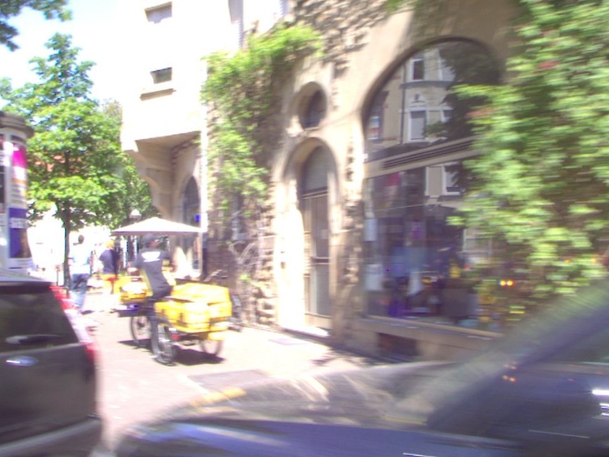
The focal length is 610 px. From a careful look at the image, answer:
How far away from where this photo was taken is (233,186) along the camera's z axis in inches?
450

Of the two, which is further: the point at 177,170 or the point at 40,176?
the point at 40,176

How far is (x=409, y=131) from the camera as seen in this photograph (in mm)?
10254

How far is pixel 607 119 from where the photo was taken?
5.57 metres

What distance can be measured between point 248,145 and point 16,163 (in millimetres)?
4489

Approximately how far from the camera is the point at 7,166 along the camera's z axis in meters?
11.4

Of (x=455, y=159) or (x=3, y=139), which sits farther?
(x=3, y=139)

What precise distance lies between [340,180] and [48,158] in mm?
15407

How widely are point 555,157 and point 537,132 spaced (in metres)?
0.29

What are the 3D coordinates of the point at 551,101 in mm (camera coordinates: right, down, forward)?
(2061, -1020, 5432)

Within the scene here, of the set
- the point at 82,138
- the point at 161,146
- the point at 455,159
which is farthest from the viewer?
the point at 82,138

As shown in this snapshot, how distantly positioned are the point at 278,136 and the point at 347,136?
7.55 ft

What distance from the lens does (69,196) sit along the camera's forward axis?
70.1 feet

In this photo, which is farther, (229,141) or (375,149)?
(229,141)

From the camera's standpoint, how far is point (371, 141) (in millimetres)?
9320

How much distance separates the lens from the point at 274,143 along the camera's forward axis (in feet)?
37.7

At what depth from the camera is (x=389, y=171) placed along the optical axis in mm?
8540

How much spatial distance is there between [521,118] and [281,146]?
574 cm

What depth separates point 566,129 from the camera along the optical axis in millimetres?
5518

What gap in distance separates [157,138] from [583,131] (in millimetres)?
11755

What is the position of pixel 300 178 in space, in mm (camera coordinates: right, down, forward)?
(-85, -857, 11008)

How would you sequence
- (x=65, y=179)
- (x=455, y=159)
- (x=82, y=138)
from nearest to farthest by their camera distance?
(x=455, y=159) → (x=65, y=179) → (x=82, y=138)

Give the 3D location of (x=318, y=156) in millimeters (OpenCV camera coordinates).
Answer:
(229, -1168, 10680)
